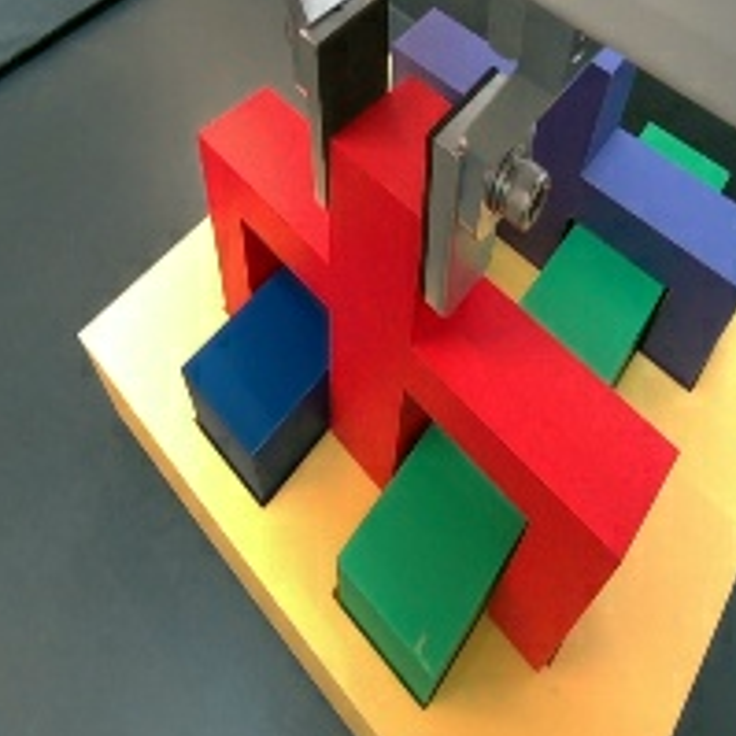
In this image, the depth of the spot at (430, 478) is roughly 17.9 centimetres.
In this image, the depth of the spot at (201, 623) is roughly 23.9 centimetres.
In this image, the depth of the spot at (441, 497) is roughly 17.7 centimetres.
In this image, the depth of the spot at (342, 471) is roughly 21.0 centimetres.
